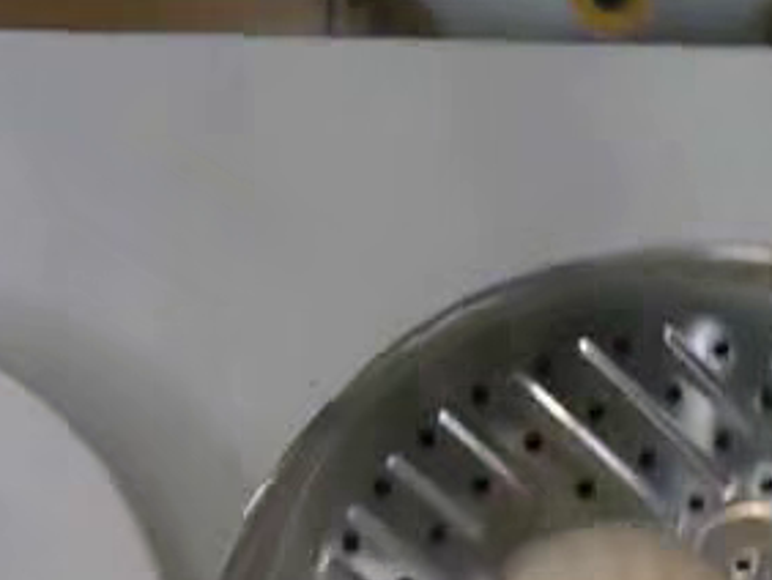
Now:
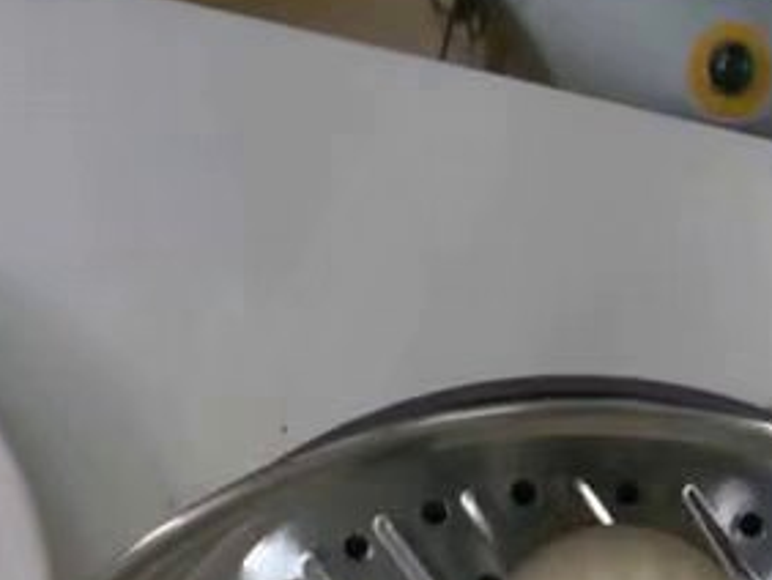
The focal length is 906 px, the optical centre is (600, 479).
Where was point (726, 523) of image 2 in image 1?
[703, 351]
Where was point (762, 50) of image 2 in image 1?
out of view
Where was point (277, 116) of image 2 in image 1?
[247, 117]
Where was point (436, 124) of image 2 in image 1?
[383, 94]
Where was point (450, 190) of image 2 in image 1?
[408, 147]
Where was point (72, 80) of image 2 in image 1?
[64, 126]
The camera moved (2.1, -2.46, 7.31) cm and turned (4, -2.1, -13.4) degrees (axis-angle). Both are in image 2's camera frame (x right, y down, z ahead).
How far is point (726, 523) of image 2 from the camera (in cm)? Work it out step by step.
Same point in image 1: (703, 351)
Lens distortion: small
Corrected for the turn = (703, 351) rotated by (-4, 2.1, 13.4) degrees = (755, 445)
Parallax in y = 445 − 523 = -78 px
Pixels from centre = 445 − 479 = -34 px
Depth = (focal length × move down − pixels from centre × move ahead) ÷ parallax = (906 × (-2.46) − (-34) × 7.31) ÷ (-78) = (-2228.76 − (-248.54)) ÷ (-78) = -1980.22 ÷ (-78) = 25.4 cm
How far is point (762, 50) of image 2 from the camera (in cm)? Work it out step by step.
Same point in image 1: out of view, so can't triangulate
Depth by eye ≈ 82.2 cm
